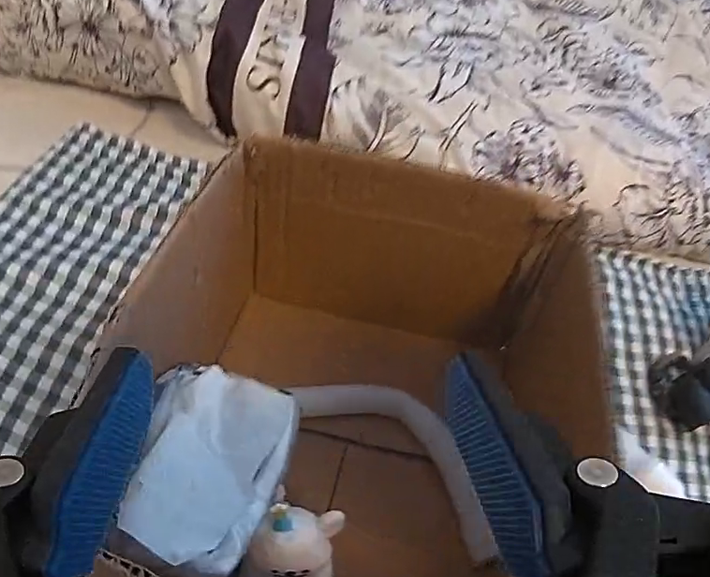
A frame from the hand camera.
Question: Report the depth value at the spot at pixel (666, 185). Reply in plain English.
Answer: 522 mm, roughly.

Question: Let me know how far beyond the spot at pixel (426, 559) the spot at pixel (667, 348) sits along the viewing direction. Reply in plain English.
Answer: Approximately 151 mm.

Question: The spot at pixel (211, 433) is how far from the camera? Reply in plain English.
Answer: Somewhere near 266 mm.

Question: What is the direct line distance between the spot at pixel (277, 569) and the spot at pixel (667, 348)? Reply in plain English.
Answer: It comes to 392 mm.

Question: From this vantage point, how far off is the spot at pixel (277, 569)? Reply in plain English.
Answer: The spot at pixel (277, 569) sits about 267 mm away.

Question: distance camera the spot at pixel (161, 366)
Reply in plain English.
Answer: Looks like 294 mm.

